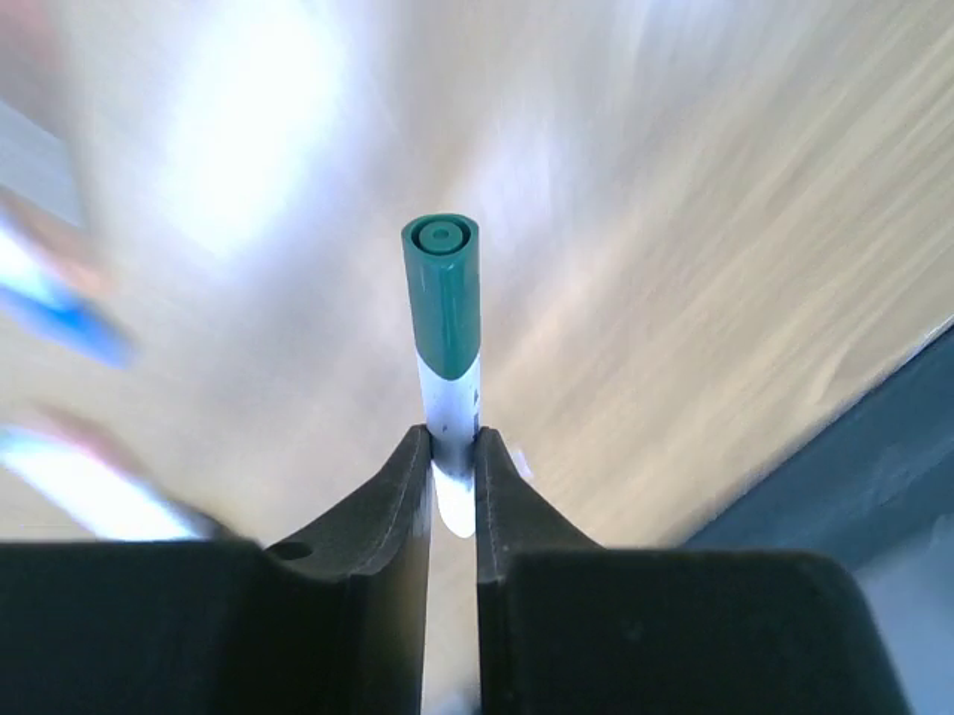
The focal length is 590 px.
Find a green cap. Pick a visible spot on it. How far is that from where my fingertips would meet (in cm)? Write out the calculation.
Where the fingertips would meet: at (455, 438), depth ≈ 14.9 cm
Green cap: at (441, 242), depth ≈ 9.9 cm
Ahead = object depth - fingertip depth = 9.9 - 14.9 = -5.0 cm
Right of the fingertips ≈ 0.0 cm
Down from the fingertips ≈ -3.9 cm
Straight-line distance = √(ahead² + right² + down²) = √((-5.0)² + 0.0² + (-3.9)²) = 6.3 cm
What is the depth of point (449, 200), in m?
0.202
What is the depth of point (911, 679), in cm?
45.9
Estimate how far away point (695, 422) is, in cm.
27.3
